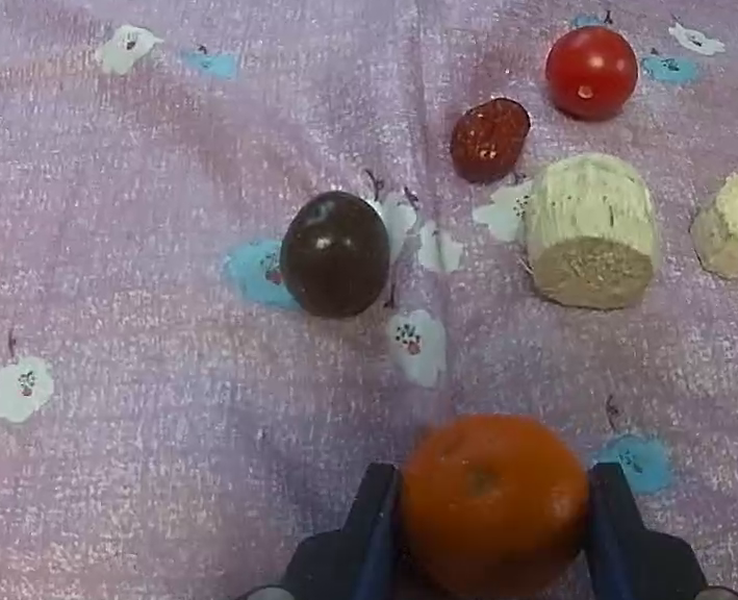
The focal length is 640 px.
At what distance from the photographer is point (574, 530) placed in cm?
10.0

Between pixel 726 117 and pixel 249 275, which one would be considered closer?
pixel 249 275

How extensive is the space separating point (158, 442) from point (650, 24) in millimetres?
233

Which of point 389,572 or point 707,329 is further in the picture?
point 707,329

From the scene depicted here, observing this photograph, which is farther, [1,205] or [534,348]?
[1,205]

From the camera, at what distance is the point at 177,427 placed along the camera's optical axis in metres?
0.134

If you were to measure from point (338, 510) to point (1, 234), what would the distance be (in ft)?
0.402

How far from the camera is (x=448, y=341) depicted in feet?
0.477

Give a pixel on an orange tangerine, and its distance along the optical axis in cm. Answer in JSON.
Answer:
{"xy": [495, 521], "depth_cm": 9.9}

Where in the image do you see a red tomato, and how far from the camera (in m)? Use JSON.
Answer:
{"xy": [591, 73], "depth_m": 0.174}

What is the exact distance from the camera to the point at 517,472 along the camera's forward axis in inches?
3.99

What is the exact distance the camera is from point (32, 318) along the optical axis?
0.485 ft

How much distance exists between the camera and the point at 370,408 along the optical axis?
13.7cm

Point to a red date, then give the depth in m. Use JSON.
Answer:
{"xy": [487, 141], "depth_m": 0.165}

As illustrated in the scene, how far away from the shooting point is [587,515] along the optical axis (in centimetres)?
10.2

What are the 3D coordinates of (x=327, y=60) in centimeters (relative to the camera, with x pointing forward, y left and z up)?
(19.9, 1.6, 7.7)

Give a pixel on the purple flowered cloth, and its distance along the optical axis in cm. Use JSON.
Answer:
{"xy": [136, 411], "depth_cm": 13.6}

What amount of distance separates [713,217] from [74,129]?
0.193 m

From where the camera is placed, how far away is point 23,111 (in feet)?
0.621

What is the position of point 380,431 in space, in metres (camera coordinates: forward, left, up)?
(0.134, -0.002, -0.028)

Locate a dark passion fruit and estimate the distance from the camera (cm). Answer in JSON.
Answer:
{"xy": [334, 255], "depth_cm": 13.9}

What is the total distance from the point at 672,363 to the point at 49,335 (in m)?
0.155
